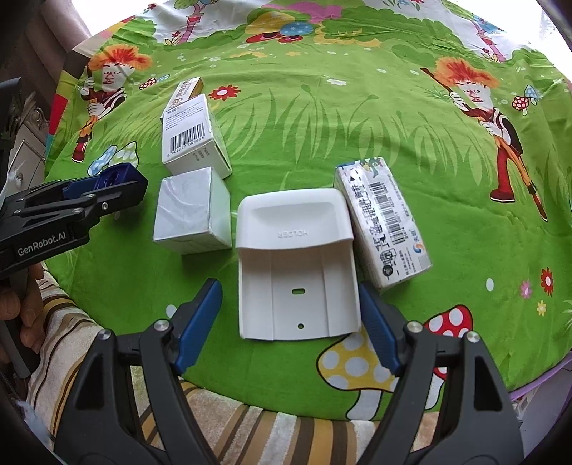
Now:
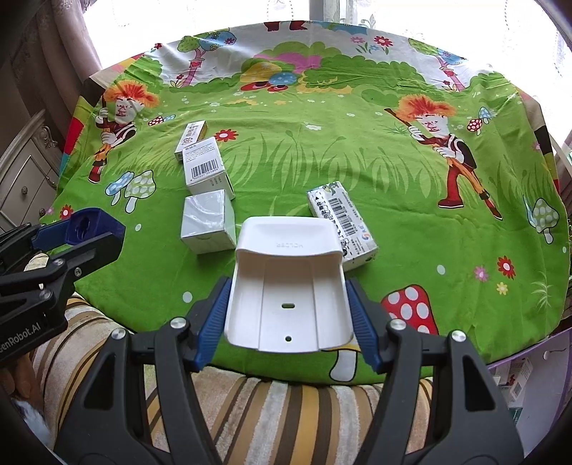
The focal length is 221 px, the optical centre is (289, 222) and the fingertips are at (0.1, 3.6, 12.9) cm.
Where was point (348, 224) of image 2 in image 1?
[396, 225]
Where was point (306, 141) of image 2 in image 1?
[328, 99]
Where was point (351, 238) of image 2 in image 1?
[400, 249]
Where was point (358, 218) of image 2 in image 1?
[409, 218]
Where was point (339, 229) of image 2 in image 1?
[384, 232]
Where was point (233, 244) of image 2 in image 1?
[224, 244]
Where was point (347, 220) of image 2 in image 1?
[395, 219]
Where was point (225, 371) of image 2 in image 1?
[222, 397]
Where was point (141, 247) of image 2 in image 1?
[120, 241]
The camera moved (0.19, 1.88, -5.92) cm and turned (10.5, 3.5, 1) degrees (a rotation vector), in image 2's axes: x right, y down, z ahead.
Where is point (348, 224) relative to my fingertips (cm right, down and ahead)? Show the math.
In image 1: (396, 225)
Lens distortion: small
Corrected for the turn = (396, 225) rotated by (-10.5, -3.5, -1) degrees = (382, 264)
Parallax in y = 264 - 224 = 40 px
Pixels from centre = 264 - 222 = 42 px
Depth = (focal length * move down - pixels from centre * move ahead) / parallax = (221 * 1.88 - 42 * (-5.92)) / 40 = (415.48 - (-248.64)) / 40 = 664.12 / 40 = 16.6 cm
Right of the camera: about 4.6 cm
Down from the camera: about 0.1 cm
From the fingertips = (right, down, depth) - fingertips = (4.6, 0.1, 16.6) - (0.1, 3.6, 12.9) = (4.5, -3.5, 3.7) cm
If I closed now, would that point be between the fingertips? no
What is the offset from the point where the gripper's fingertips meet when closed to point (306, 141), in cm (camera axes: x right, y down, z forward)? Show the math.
In image 1: (328, 99)
Lens distortion: too large to triangulate
Depth: about 26.6 cm
Right of the camera: about 2.2 cm
Down from the camera: about -10.2 cm
From the fingertips = (right, down, depth) - fingertips = (2.2, -10.2, 26.6) - (0.1, 3.6, 12.9) = (2.1, -13.8, 13.7) cm
If I closed now, would that point be between the fingertips? no
